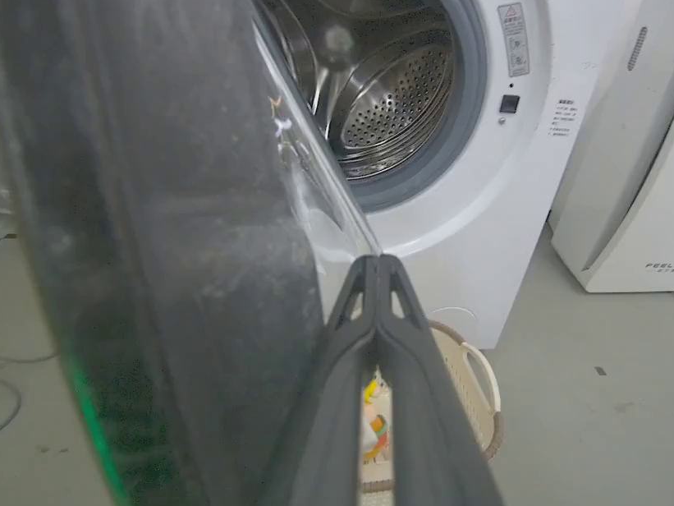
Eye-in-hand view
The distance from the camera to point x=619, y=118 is 76.5 centimetres.
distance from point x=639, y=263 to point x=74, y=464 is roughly 108.9 centimetres
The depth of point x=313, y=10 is 72.1 centimetres.
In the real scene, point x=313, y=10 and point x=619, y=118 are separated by 65.8 centimetres, point to point.
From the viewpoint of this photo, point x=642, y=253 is 78.3 centimetres away.
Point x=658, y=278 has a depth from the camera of 83.3 centimetres.
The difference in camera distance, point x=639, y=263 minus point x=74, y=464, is 19.9 centimetres.
